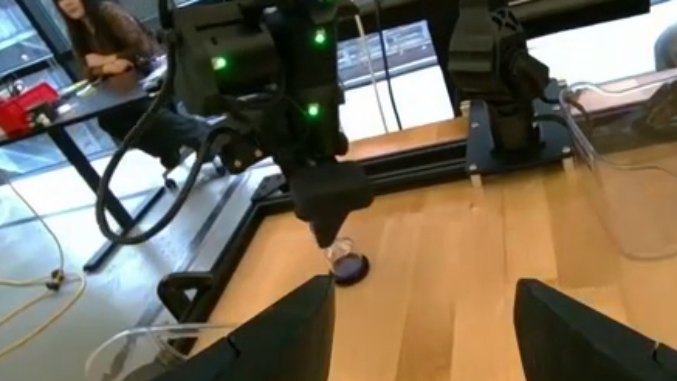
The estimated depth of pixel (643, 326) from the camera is 14.3 in.
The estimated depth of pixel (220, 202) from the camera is 113.4 in.
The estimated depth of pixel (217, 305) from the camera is 23.4 in.
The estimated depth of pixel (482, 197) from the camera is 22.7 in.
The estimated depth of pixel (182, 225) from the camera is 111.6 in.
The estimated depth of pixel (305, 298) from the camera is 3.6 in.
